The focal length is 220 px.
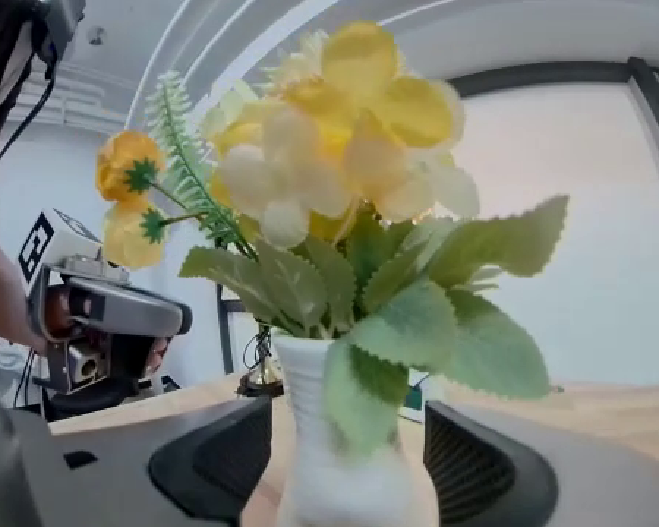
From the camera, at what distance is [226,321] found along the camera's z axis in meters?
1.503

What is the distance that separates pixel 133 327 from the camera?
0.414 feet

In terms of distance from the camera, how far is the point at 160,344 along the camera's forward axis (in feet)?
0.528

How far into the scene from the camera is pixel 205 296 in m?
1.536

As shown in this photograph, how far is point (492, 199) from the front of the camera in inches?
25.93

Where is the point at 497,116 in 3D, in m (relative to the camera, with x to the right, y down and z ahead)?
(0.609, -0.573, 0.643)

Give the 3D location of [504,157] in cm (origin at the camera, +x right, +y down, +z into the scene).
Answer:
(60.4, -39.5, 63.3)

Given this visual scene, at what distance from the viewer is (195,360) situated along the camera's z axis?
1.511 metres

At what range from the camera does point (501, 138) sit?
638mm

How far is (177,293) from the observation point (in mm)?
1569

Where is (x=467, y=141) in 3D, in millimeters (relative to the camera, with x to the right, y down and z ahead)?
(509, -476, 715)

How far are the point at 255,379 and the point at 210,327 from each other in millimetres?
1320

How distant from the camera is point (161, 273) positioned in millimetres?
1767

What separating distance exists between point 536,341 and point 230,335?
1.755m
